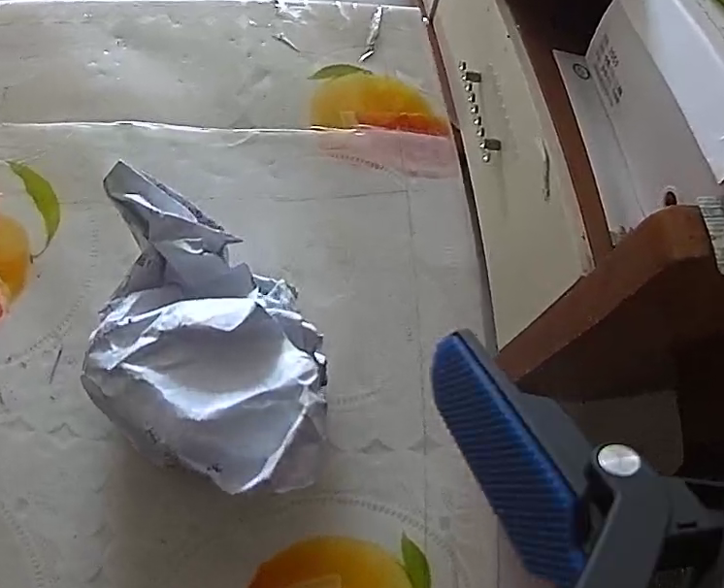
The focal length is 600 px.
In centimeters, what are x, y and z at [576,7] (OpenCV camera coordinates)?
(24.5, -27.9, 55.3)

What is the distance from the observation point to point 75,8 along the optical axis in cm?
22.7

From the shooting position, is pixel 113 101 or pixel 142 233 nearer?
pixel 142 233

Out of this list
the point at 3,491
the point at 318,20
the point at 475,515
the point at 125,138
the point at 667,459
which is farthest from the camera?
the point at 667,459

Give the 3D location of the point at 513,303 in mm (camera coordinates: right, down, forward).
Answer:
(149, 13, 572)

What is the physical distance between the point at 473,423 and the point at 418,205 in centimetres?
12.3

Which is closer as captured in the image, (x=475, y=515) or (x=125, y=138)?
(x=475, y=515)

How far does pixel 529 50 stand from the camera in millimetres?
544

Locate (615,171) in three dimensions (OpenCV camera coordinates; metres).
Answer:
(0.229, -0.093, 0.489)

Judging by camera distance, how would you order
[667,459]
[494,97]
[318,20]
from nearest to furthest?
[318,20]
[494,97]
[667,459]

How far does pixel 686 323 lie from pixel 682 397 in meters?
0.327

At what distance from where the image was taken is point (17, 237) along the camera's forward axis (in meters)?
0.181

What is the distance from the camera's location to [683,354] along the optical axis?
1.792 feet

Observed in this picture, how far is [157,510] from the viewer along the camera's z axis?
0.159 meters

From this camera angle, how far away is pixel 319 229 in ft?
0.674

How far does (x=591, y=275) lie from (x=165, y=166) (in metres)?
0.332

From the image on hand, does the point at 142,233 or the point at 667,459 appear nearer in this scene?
the point at 142,233

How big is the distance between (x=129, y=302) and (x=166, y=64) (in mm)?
126

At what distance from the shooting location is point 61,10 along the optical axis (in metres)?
0.225

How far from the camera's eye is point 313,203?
0.209 m

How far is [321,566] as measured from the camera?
6.42 inches

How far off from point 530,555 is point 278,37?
22.4 centimetres

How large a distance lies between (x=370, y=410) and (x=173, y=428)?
0.073 meters
